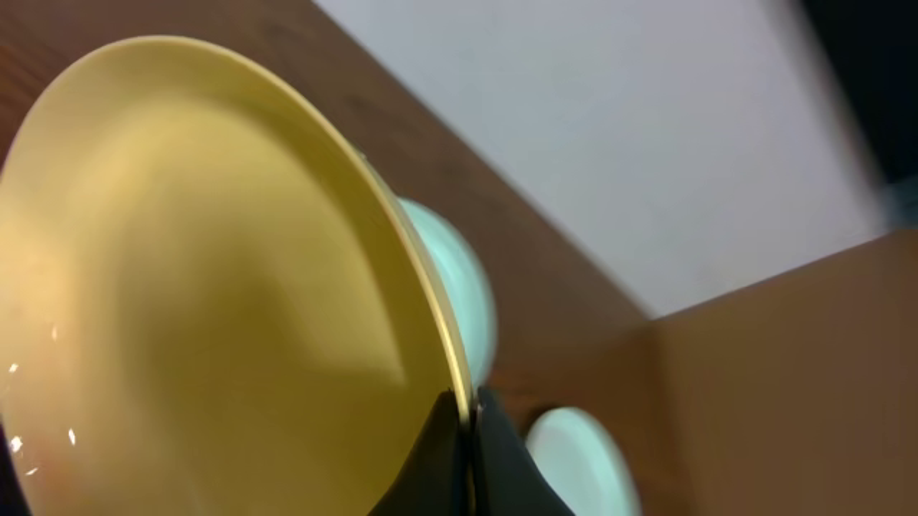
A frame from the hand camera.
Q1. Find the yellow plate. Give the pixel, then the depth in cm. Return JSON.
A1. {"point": [202, 288], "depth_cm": 14}

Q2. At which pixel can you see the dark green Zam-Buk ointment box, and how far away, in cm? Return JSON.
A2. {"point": null, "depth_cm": null}

